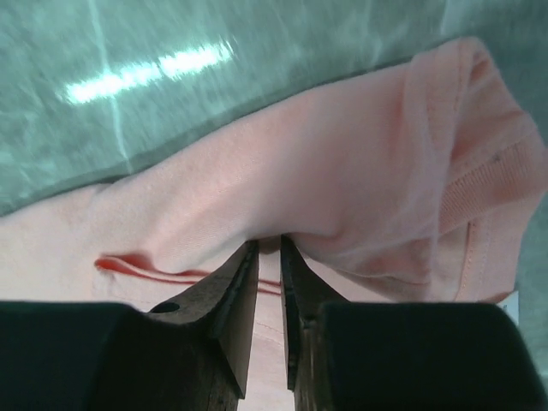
Please report the distance between the fingertips and the small white tag.
Distance is 0.116 metres.
